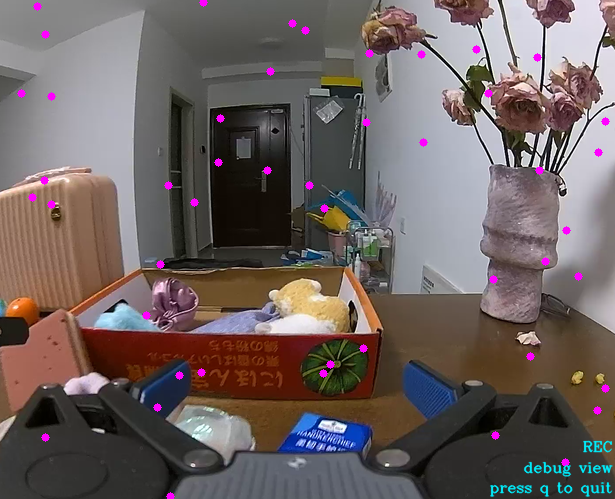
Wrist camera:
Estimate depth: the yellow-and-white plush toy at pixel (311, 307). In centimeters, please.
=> 36.3
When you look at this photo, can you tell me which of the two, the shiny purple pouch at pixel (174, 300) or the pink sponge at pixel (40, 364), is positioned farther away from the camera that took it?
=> shiny purple pouch
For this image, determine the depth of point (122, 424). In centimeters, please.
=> 6.2
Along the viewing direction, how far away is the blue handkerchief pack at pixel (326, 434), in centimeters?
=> 20.0
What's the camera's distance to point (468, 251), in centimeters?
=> 104.6
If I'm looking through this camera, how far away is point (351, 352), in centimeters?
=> 26.8
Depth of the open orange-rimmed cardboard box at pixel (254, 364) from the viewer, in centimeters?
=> 26.9
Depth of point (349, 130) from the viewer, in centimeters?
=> 291.3
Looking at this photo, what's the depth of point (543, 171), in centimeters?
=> 37.8
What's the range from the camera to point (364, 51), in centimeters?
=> 266.3
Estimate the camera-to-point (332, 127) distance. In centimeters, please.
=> 290.1
